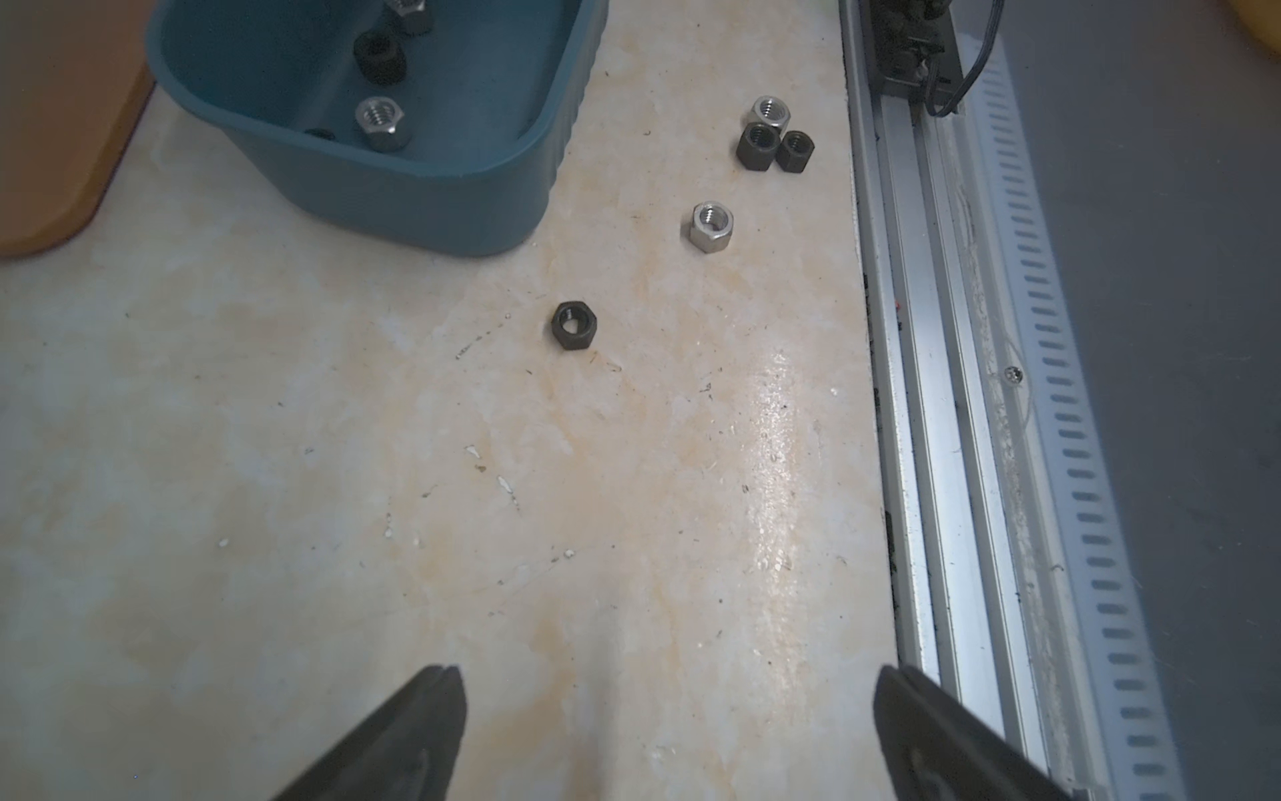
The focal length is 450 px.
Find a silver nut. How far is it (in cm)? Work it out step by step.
Pixel: (712, 225)
Opposite edges: (706, 252), (716, 202)
Size in pixels = √((716 − 706)² + (252 − 202)²) = 51 px
True size ≈ 2.9 cm
Depth = focal length × true size / size in pixels = 450 × 2.9 / 51 = 25.6 cm
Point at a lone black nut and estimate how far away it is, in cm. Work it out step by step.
Pixel: (575, 328)
Opposite edges: (573, 301), (573, 350)
Size in pixels = 350 − 301 = 49 px
True size ≈ 2.4 cm
Depth = focal length × true size / size in pixels = 450 × 2.4 / 49 = 22.0 cm
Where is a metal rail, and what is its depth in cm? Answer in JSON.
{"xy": [922, 415], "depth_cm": 24.5}
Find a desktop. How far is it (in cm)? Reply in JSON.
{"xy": [348, 485], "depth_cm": 19.5}
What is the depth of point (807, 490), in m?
0.225
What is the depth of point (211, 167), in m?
0.230
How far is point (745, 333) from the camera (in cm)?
24.7
